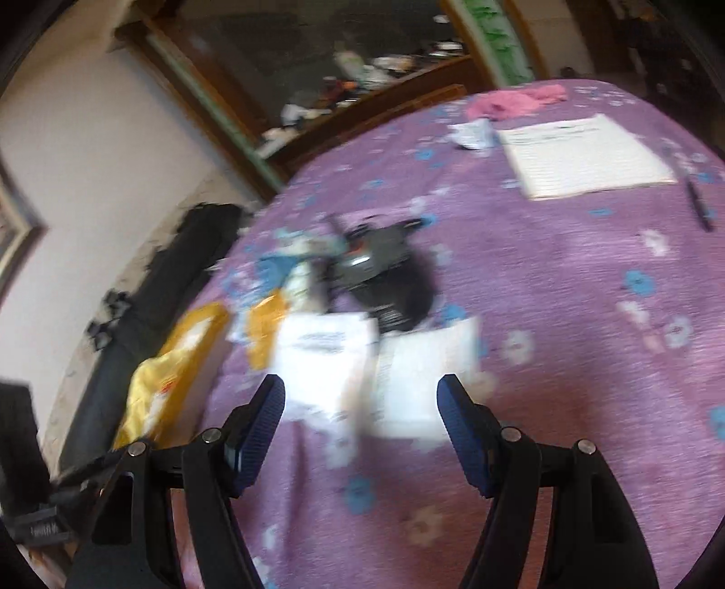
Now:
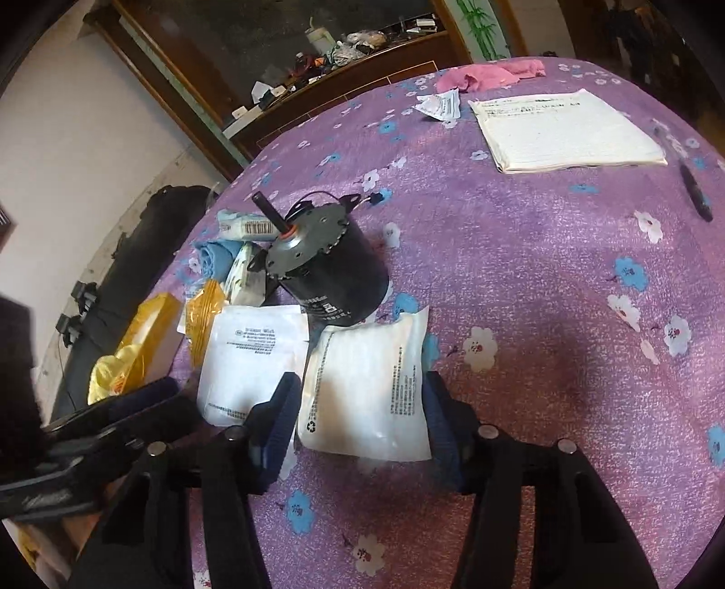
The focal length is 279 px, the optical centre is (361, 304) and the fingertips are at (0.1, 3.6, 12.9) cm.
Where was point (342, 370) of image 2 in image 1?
[407, 367]
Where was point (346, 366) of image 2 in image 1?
[411, 363]
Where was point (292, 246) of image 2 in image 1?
[360, 262]
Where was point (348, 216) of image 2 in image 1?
[406, 237]
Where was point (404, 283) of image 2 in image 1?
[454, 296]
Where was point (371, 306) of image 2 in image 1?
[426, 314]
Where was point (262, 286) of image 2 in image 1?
[324, 296]
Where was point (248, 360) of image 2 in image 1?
[317, 360]
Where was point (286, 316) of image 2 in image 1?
[353, 321]
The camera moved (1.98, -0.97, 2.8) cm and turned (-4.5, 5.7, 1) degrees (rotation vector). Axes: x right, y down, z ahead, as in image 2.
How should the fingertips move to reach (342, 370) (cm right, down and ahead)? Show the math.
Same point in image 1: (407, 367)
Lens distortion: too large to triangulate
Depth ≈ 14.3 cm
Right of the camera = (x − centre x) × depth / focal length = (342 − 361) × 14.3 / 279 = -1.0 cm
Down from the camera = (y − centre y) × depth / focal length = (370 − 304) × 14.3 / 279 = 3.4 cm
Offset = (right, down, depth) − fingertips = (-1.0, 3.4, 14.3) − (0.1, 3.6, 12.9) = (-1.1, -0.2, 1.4) cm
Between the fingers? maybe
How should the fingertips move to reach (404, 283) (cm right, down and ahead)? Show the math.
Same point in image 1: (454, 296)
Lens distortion: too large to triangulate
Depth ≈ 16.7 cm
Right of the camera = (x − centre x) × depth / focal length = (404 − 361) × 16.7 / 279 = 2.6 cm
Down from the camera = (y − centre y) × depth / focal length = (283 − 304) × 16.7 / 279 = -1.3 cm
Offset = (right, down, depth) − fingertips = (2.6, -1.3, 16.7) − (0.1, 3.6, 12.9) = (2.5, -4.9, 3.8) cm
Between the fingers? no
